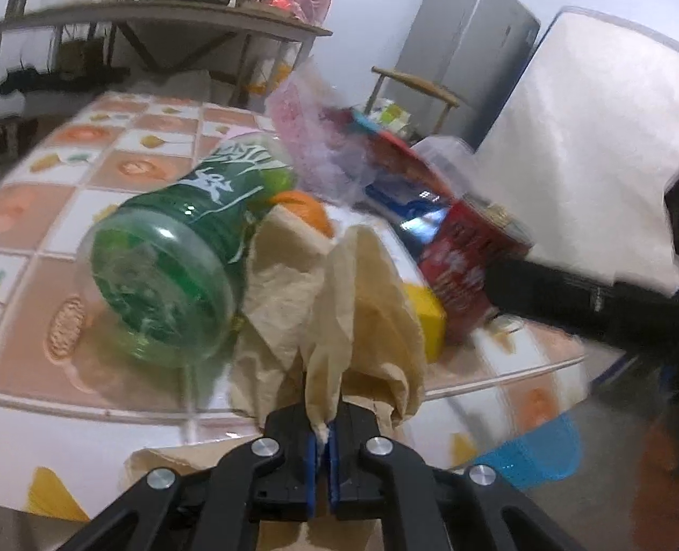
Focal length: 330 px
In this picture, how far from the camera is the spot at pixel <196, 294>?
It's 10.0 cm away.

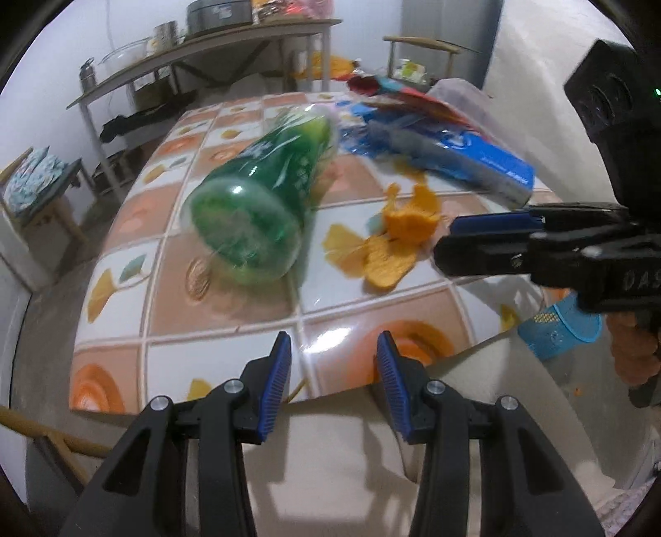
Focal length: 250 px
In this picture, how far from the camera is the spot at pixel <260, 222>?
It's 11.7 cm away.

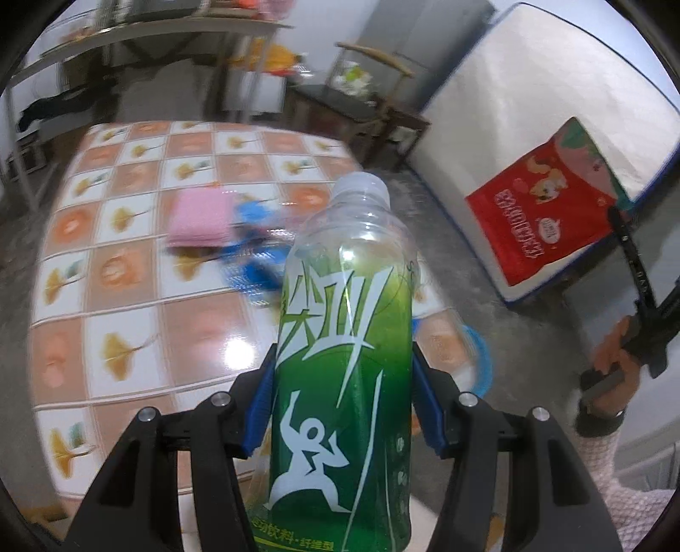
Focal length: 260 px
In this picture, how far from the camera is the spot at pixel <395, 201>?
It's 139.5 cm away.

